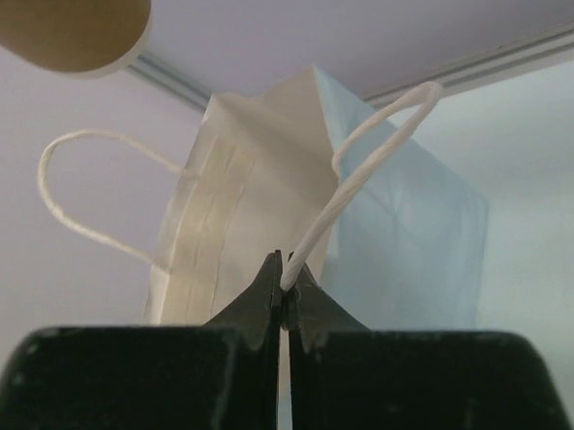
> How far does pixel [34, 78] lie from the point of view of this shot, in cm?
Roughly 48.2 cm from the viewpoint.
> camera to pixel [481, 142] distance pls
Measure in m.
0.399 m or so.
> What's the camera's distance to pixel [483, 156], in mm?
Maybe 393 mm.
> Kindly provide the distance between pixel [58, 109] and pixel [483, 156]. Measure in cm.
Looks like 53.1 cm.
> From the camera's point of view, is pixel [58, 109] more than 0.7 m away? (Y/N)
N.
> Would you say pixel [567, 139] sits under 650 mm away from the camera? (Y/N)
Y.
